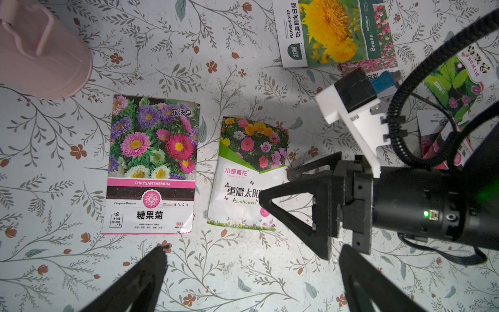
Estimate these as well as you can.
I need the approach-axis distance from the fingertips to the aster packet at (151,164). (in cm) Tell me briefly.
Approx. 14.9 centimetres.

Report the depth value at the white-fronted packet at (247,175). (in cm) Tell me briefly.
Approximately 26.2 centimetres.

Estimate how far the yellow-flower packet at (323,32) sits to the left or right of the gripper tips. (in cm) Tell me briefly.
12.4 centimetres right, approximately.

In this wrist-cam shot, is the aster packet at (151,164) on the left or the right side of the fingers? Tell me briefly.
Left, that's it.

Along the viewing direction, how far away is the yellow-flower packet at (323,32), in cm? Tell me briefly.
Around 29.0 centimetres.

From the jaws, how far left or right is the white-fronted packet at (247,175), in cm? Tell me briefly.
Something like 0.3 centimetres left.

